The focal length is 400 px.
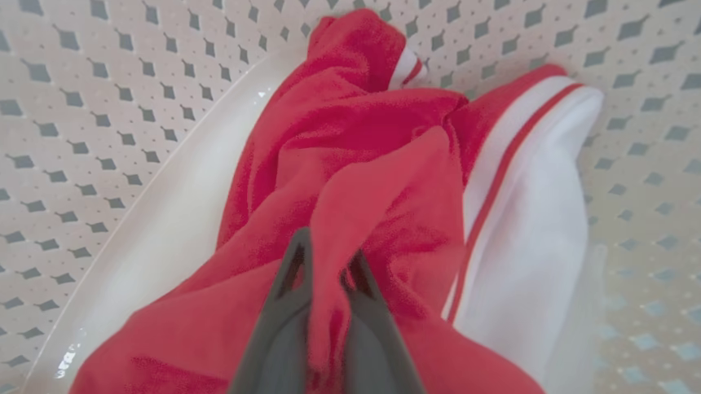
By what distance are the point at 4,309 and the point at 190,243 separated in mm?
77

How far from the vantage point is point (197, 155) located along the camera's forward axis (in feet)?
0.61

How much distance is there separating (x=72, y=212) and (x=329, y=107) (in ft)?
0.39

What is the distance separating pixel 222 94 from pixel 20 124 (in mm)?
84

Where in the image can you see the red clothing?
(366,146)

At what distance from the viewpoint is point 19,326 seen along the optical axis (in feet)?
0.52

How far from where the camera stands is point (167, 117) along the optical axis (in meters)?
0.17

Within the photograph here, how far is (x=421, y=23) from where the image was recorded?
5.35 inches

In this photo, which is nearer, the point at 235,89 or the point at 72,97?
the point at 72,97

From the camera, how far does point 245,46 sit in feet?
0.56

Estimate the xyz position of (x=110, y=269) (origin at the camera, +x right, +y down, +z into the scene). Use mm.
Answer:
(-107, 32, 173)

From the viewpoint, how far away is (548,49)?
12.1 cm

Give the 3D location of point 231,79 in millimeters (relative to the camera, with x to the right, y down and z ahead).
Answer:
(-56, -56, 183)

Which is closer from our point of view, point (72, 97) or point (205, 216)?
point (72, 97)

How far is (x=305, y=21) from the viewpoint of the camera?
15.7cm

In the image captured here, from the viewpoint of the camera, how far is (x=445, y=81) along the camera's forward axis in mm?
153

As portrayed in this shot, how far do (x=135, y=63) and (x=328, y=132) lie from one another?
0.258ft

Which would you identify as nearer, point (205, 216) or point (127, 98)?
point (127, 98)
